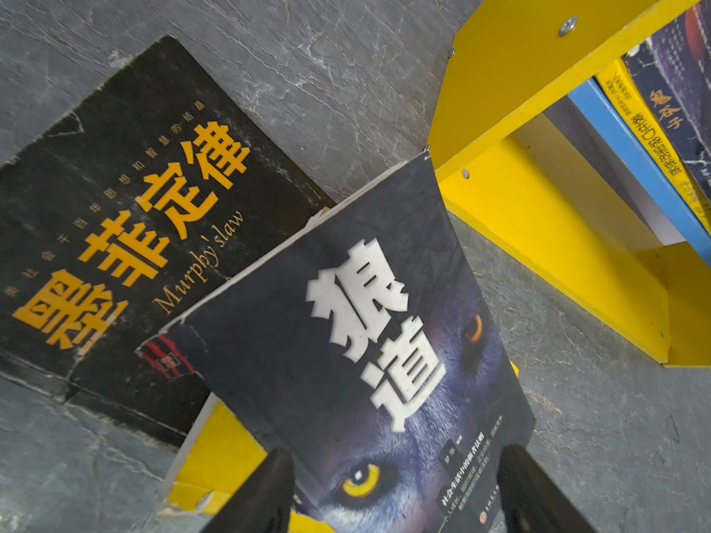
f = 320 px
> Sliding a ruler held flat across the picture from its bottom edge upward, which of the black book seen at (99, 224) or the dark wolf-eye book seen at (348, 349) does the ruler reach first?
a) the black book
b) the dark wolf-eye book
b
> Reading the picture downward from its upper edge, which comes last, the black book seen at (99, 224) or the dark wolf-eye book seen at (348, 349)?
a) the dark wolf-eye book
b) the black book
a
> From the camera's view, which side of the black book seen at (99, 224) should you push, right or left, to slide it toward the dark wolf-eye book seen at (348, 349)?
a) left
b) right
a
> If a text caption were centered exactly between the dark wolf-eye book seen at (348, 349) and the black book seen at (99, 224), on which side of the caption would the dark wolf-eye book seen at (348, 349) be: right or left?
a) left
b) right
b
